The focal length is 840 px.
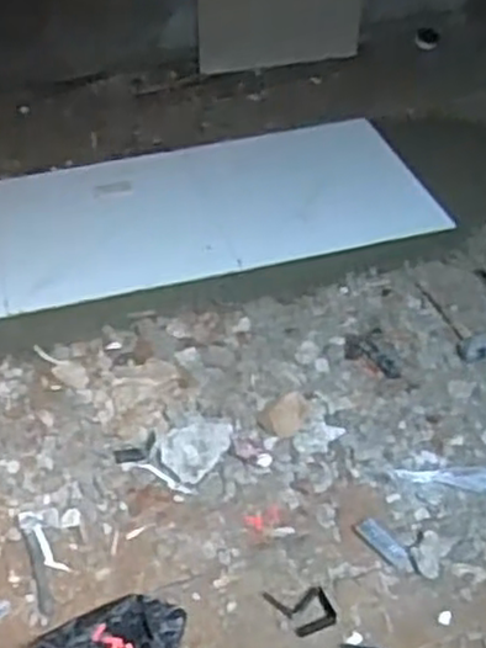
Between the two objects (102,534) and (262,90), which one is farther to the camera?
(262,90)

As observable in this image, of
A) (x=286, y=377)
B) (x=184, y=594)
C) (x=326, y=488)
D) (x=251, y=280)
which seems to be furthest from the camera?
(x=251, y=280)

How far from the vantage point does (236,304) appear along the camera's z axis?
6.620 ft

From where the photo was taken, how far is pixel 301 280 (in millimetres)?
2105

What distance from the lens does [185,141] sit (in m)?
2.510

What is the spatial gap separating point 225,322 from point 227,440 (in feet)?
1.101

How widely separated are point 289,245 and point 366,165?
0.404 meters

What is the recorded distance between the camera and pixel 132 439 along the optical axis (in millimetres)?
1747

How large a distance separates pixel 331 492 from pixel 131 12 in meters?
1.778

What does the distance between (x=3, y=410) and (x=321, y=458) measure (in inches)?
27.26

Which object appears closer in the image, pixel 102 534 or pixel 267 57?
pixel 102 534

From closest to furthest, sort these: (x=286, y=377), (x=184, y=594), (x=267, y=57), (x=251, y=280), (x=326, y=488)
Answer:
(x=184, y=594) < (x=326, y=488) < (x=286, y=377) < (x=251, y=280) < (x=267, y=57)

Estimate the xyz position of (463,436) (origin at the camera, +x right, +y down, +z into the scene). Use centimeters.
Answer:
(45.7, 23.6, 177.8)

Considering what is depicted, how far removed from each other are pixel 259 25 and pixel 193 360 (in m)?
1.218

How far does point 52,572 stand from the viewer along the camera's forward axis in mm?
1530

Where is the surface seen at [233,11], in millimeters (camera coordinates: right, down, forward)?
(-30, -948, 2565)

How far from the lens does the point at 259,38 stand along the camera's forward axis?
2.592 meters

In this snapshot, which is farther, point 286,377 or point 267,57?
point 267,57

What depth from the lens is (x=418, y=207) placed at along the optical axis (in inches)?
83.85

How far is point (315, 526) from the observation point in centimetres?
162.3

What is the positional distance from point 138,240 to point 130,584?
3.021 feet

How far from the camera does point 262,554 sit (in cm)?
157.4

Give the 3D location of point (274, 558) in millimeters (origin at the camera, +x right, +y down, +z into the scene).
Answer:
(58, 441, 1567)
